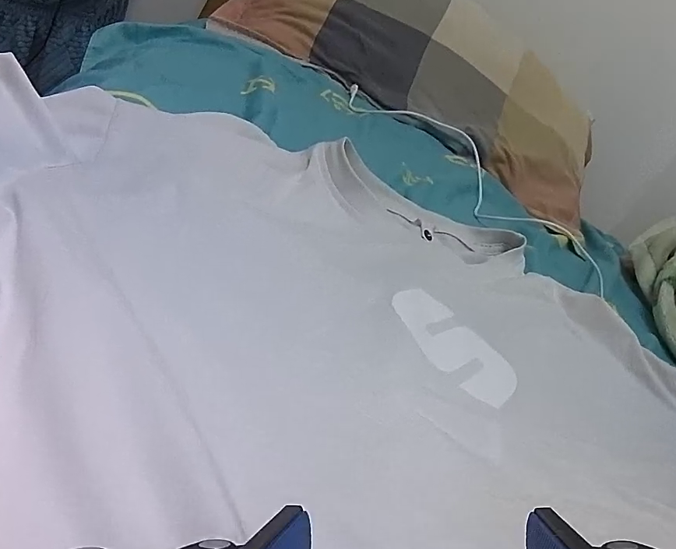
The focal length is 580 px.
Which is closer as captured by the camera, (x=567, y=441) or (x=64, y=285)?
(x=64, y=285)

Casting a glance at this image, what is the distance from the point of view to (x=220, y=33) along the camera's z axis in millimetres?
769

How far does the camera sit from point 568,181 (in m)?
1.016

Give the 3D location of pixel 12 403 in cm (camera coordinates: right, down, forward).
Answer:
(-10.4, 3.5, 15.9)

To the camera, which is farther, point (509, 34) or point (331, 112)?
point (509, 34)

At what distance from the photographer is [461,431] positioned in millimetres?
265

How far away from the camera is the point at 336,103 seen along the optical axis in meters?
0.744

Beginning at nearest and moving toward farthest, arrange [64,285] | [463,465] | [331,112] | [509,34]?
[64,285]
[463,465]
[331,112]
[509,34]

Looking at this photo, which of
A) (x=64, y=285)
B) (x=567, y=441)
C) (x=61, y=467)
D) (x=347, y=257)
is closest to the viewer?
(x=61, y=467)

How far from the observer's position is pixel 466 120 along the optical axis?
93.9 centimetres

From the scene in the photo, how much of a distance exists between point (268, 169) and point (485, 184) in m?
0.479

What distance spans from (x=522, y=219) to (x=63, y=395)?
2.492 ft

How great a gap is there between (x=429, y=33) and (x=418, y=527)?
36.06 inches

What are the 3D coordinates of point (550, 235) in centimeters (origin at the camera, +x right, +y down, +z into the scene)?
(32.5, -6.7, 86.1)

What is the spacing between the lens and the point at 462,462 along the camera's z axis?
0.245 metres

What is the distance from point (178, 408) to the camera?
188 mm

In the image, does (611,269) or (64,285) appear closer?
(64,285)

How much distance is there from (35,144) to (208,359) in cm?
17.4

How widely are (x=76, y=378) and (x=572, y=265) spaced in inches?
30.09

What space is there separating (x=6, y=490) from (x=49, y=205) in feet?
0.473

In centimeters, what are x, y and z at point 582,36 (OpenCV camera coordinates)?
(53.4, -57.3, 118.4)

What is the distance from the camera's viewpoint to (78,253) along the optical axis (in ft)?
0.746

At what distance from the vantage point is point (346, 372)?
25.3 centimetres
